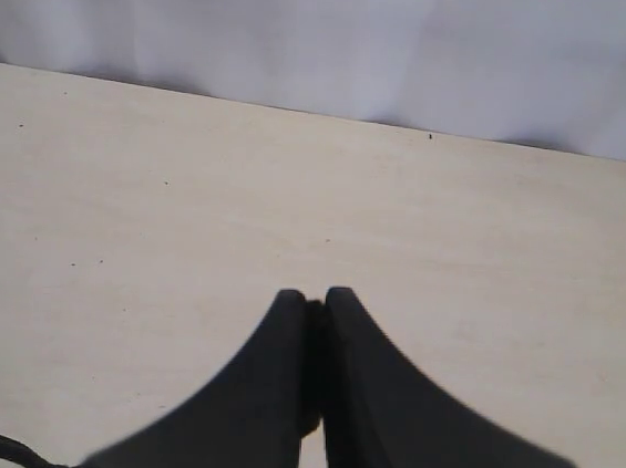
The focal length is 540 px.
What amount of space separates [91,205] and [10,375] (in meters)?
0.15

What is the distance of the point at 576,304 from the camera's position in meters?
0.47

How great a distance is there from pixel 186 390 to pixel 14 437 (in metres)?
0.10

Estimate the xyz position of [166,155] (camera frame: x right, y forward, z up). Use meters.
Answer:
(-0.135, 0.499, 0.073)

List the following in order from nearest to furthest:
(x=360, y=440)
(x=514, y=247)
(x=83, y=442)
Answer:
(x=360, y=440)
(x=83, y=442)
(x=514, y=247)

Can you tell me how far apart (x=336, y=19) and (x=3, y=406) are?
39.9 cm

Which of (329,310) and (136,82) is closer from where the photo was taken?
(329,310)

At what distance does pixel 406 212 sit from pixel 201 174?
190mm

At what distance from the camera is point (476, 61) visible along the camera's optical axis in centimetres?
52.1

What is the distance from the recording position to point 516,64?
1.707 ft

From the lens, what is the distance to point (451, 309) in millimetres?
441

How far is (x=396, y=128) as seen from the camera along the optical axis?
58.1 cm

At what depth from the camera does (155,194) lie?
1.529 feet

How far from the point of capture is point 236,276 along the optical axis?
426 millimetres

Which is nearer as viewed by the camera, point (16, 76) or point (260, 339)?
point (260, 339)

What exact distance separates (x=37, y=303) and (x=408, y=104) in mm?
389

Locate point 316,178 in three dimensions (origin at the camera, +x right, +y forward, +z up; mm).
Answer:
(3, 512, 52)

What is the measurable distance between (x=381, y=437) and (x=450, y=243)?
0.44m

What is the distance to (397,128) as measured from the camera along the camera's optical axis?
1.907 ft

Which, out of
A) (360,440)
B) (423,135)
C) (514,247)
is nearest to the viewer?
(360,440)

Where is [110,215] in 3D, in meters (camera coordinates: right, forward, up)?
(-0.166, 0.444, 0.015)

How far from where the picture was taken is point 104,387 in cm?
35.5

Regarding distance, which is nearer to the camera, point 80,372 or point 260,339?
point 260,339
